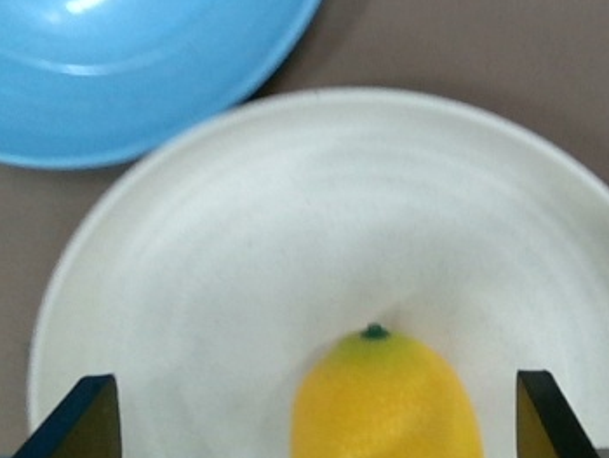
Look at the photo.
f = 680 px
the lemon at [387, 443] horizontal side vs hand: right
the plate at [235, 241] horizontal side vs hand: left
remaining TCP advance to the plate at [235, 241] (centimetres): 7
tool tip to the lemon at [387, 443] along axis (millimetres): 6
